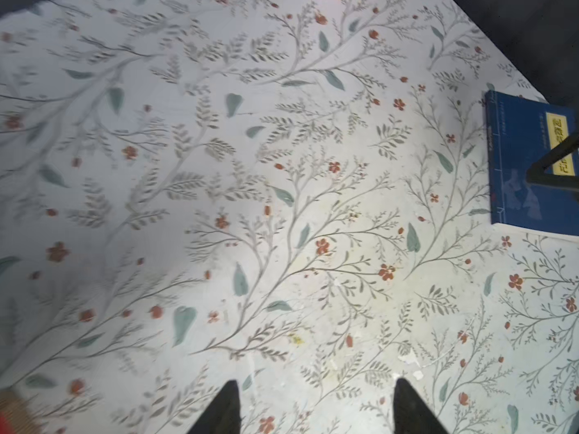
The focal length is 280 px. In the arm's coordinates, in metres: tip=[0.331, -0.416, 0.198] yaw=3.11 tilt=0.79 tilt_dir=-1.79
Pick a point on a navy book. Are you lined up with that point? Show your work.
Navy book: pixel (529, 127)
Going straight down, the gripper lands at: (279, 351)
Offset right in the image ≈ 0.328 m
Offset up in the image ≈ 0.264 m
Image right, in the arm's axes = (cos(yaw), sin(yaw)) = (cos(3.11), sin(3.11)) = (-1.000, 0.032)
Image up, in the arm's axes = (-sin(yaw), cos(yaw)) = (-0.032, -1.000)
Move = offset right · image right + offset up · image up = 0.328 · (-1.000, 0.032) + 0.264 · (-0.032, -1.000) = (-0.336, -0.254) m
Target = tip + move = (0.331, -0.416) + (-0.336, -0.254) = (-0.005, -0.670) m
Length of the move = √((-0.336)² + (-0.254)²) = 0.421 m
Lined up (within 0.02 m)? 0.421 ≥ 0.02, so no
